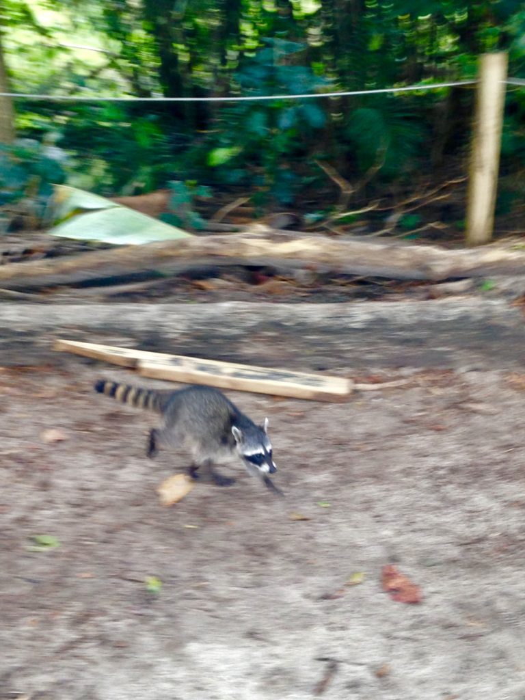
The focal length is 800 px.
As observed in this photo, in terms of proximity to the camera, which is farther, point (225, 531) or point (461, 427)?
point (461, 427)

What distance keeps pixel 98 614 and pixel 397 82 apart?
6081 mm

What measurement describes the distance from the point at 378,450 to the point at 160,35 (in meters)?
5.35

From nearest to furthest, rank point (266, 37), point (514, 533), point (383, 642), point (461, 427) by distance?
1. point (383, 642)
2. point (514, 533)
3. point (461, 427)
4. point (266, 37)

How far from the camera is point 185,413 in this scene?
12.5 ft

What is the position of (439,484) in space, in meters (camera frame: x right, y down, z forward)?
(0.84, 0.64, 3.82)

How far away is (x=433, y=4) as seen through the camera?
6.46 meters

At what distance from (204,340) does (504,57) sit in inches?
106

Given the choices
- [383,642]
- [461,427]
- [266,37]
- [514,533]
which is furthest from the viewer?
[266,37]

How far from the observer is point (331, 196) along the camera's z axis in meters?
7.70

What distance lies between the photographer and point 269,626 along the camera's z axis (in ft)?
9.70

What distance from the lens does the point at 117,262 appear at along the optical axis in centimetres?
524

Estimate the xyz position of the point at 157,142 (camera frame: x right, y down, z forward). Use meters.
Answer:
(-0.94, -1.87, 7.22)

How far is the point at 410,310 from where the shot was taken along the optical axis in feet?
16.3

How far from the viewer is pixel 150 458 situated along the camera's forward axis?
3982 millimetres

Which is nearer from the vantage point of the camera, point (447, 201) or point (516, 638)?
point (516, 638)

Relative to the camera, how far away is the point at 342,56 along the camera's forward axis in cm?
743

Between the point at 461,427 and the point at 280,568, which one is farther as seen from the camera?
the point at 461,427

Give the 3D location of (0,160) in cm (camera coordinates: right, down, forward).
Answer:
(-189, -137, 580)

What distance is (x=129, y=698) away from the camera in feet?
8.56

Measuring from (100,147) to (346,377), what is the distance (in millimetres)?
3700

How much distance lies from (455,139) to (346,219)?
66.2 inches

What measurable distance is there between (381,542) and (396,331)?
1.77m
